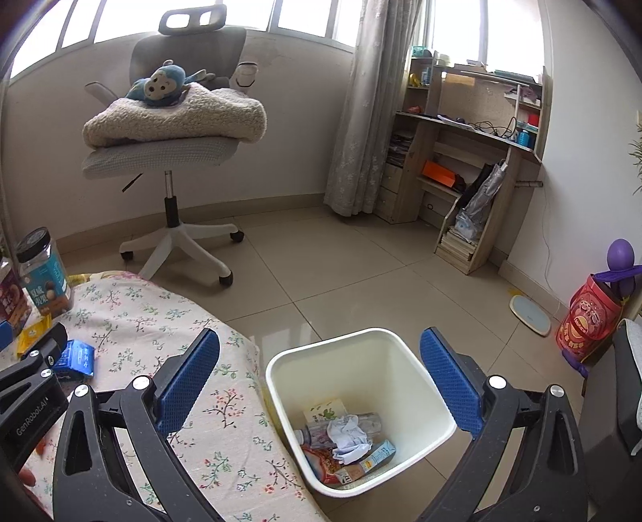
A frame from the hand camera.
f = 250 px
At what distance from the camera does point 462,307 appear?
Approximately 90 cm.
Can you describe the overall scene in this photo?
This is a bright room with an office chair near a curved wall, a desk with shelves by the window and a curtain between them. In the foreground, gripper jaws reach in near an open bin holding some rubbish, with a floral cloth to the left.
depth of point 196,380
Approximately 8 cm.
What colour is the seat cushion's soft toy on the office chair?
The soft toy is mainly blue.
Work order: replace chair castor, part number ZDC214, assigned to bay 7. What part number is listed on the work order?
ZDC214
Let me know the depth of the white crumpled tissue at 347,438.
Approximately 36 cm.
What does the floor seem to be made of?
Glossy beige tiles
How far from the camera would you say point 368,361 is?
Approximately 41 cm.
